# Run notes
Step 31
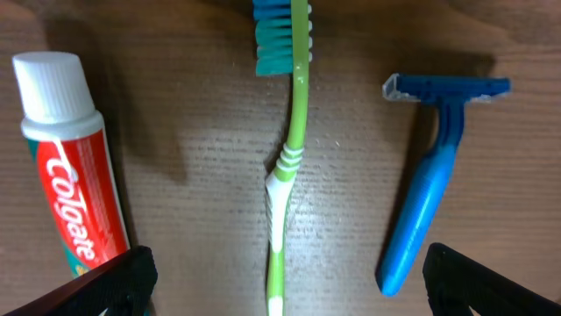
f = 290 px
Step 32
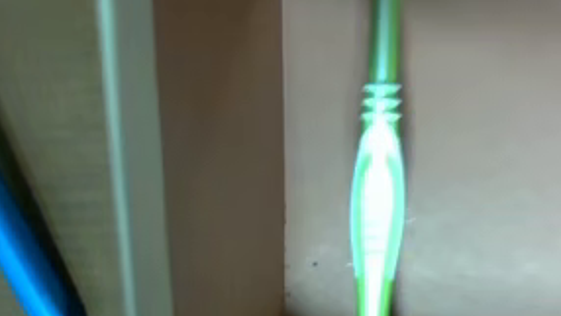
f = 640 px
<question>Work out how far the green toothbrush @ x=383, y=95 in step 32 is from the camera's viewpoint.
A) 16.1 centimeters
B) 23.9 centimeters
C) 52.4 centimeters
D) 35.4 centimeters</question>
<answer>A</answer>
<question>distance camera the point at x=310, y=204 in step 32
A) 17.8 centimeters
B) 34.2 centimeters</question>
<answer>A</answer>
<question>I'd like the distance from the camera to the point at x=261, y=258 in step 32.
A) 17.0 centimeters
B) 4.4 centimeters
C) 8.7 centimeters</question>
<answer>A</answer>
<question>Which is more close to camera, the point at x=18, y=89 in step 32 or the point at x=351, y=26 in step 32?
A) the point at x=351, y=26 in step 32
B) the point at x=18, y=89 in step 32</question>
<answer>A</answer>
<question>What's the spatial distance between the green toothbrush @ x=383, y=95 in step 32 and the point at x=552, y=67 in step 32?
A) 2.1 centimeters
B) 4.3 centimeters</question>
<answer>B</answer>
